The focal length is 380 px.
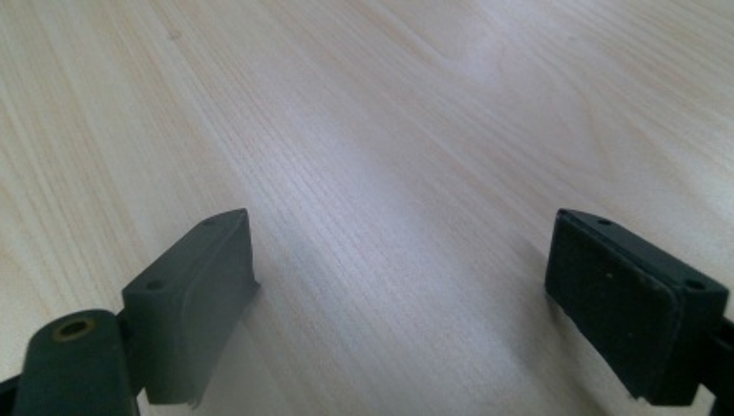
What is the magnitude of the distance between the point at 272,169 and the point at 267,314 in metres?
0.05

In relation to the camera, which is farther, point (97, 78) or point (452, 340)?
point (97, 78)

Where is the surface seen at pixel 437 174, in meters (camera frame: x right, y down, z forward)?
(0.022, -0.011, 0.120)

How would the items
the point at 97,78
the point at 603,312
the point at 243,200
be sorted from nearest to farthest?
1. the point at 603,312
2. the point at 243,200
3. the point at 97,78

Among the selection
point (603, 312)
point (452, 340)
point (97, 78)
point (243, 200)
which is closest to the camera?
point (603, 312)

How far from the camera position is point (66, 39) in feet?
0.50

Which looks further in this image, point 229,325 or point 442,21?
point 442,21

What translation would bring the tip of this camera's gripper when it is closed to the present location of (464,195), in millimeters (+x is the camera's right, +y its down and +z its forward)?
(21, -10, 3)

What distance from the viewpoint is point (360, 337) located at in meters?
0.10

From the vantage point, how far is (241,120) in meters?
0.13

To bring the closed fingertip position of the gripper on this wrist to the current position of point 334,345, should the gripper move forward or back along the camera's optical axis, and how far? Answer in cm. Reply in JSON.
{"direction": "back", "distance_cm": 1.7}

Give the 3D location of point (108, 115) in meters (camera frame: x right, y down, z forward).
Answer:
(-0.092, -0.033, 0.133)

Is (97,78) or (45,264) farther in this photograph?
(97,78)

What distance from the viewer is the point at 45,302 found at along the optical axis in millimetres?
101

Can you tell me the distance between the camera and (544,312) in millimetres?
98

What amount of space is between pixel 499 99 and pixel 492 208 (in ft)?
0.15

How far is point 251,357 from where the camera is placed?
3.69 inches

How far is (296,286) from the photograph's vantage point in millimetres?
102

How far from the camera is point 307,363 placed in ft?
0.30

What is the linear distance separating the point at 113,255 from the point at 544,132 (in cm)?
14.0

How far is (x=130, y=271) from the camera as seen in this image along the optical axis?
10.5cm

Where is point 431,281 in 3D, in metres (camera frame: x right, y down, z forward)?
(0.018, 0.020, 0.103)

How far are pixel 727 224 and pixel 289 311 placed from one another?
0.422ft

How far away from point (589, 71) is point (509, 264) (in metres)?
0.09

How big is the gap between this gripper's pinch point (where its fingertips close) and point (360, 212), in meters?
0.01

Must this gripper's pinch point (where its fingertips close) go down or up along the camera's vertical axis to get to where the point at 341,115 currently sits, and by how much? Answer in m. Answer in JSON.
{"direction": "up", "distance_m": 0.039}

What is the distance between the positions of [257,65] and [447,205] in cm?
9.1
